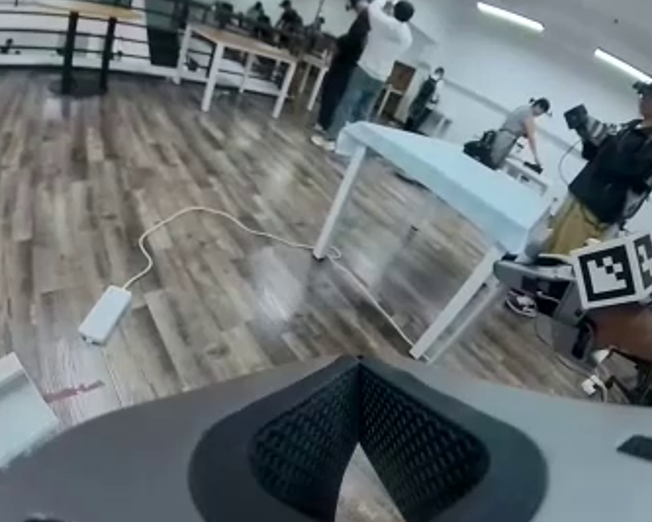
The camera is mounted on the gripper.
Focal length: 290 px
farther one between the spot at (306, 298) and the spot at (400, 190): the spot at (400, 190)
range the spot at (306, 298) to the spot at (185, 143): 1.55 m
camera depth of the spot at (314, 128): 3.45 m
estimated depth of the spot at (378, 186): 2.75 m
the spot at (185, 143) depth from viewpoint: 2.01 m
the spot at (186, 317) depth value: 1.07 m
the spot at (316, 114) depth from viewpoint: 4.08 m
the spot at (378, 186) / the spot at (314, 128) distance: 1.36 m
